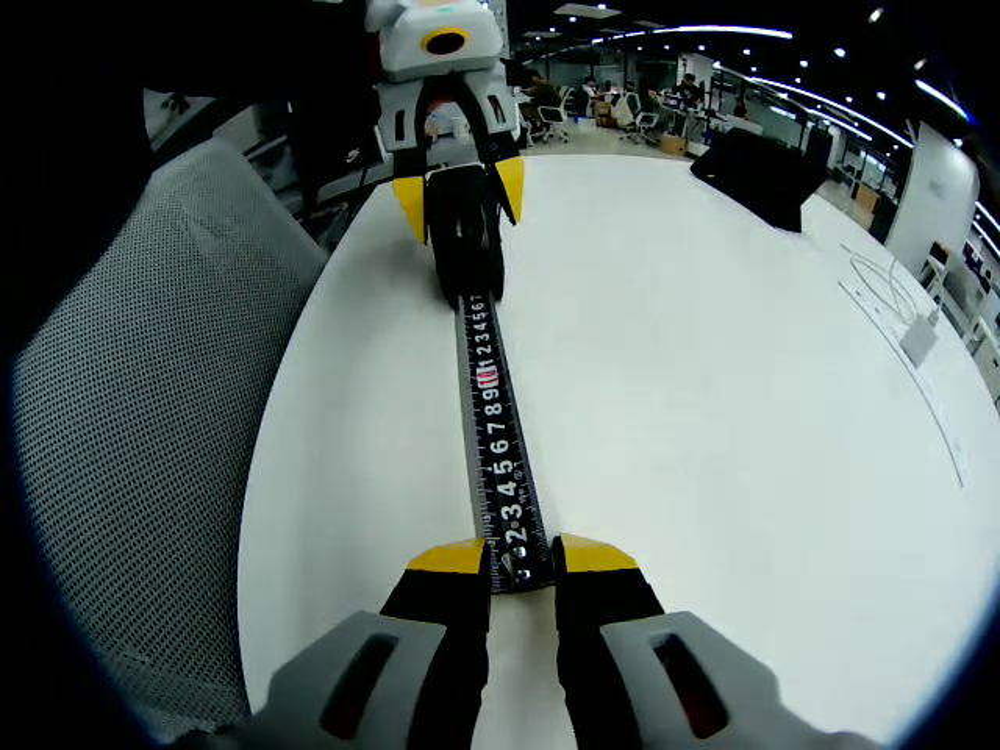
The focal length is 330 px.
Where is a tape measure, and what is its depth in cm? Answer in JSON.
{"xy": [511, 527], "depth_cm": 12.1}
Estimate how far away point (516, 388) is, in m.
0.175
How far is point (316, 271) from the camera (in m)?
0.294
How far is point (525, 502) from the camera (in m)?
0.128
